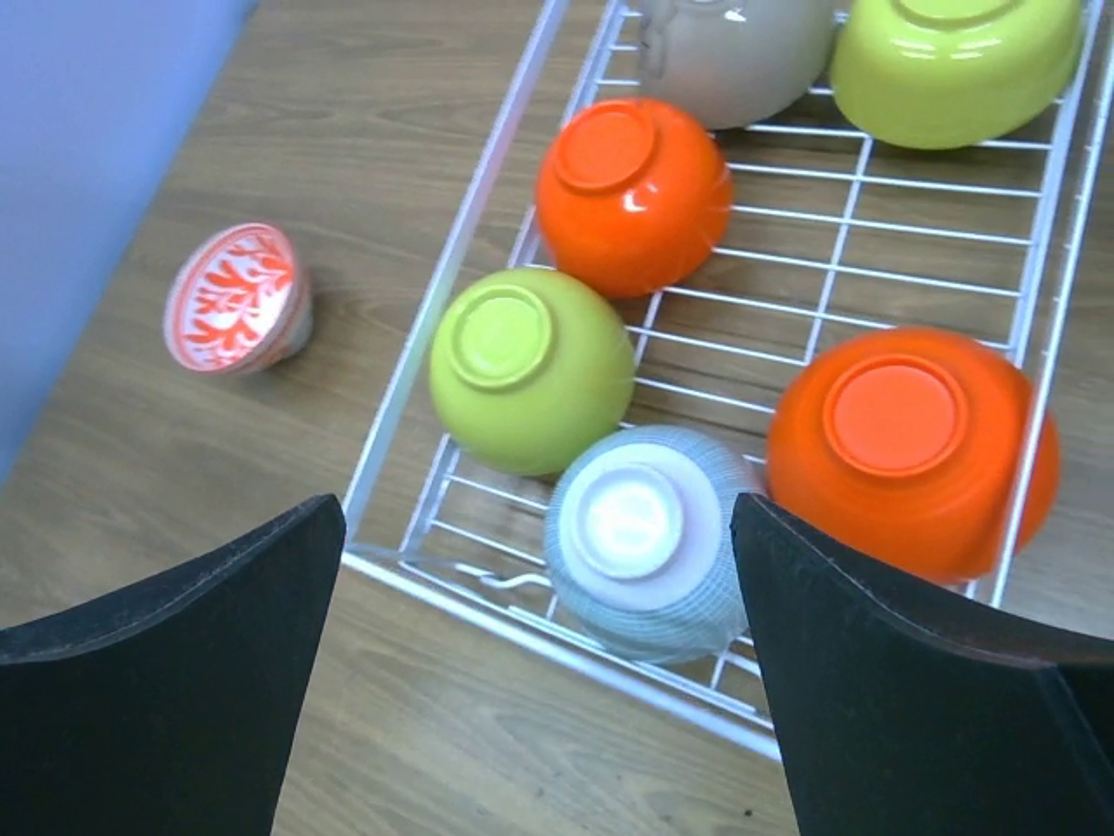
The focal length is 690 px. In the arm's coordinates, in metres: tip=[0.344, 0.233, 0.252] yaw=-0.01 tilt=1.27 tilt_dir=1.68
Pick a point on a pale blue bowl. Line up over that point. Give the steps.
Pale blue bowl: at (648, 540)
Spot straight below the gripper: (673, 591)
Error right in the picture ≈ -0.006 m
Error up in the picture ≈ 0.019 m
Picture right, in the arm's axes = (cos(yaw), sin(yaw)) = (cos(-0.01), sin(-0.01)) = (1.000, -0.010)
Picture up, in the arm's axes = (-sin(yaw), cos(yaw)) = (0.010, 1.000)
Move = error right × picture right + error up × picture up = -0.006 × (1.000, -0.010) + 0.019 × (0.010, 1.000) = (-0.006, 0.019) m
New position = tip + move = (0.344, 0.233) + (-0.006, 0.019) = (0.338, 0.252) m
Distance to move = √((-0.006)² + 0.019²) = 0.01992 m
Lined up already (within 0.02 m)? 0.01992 < 0.02, so yes
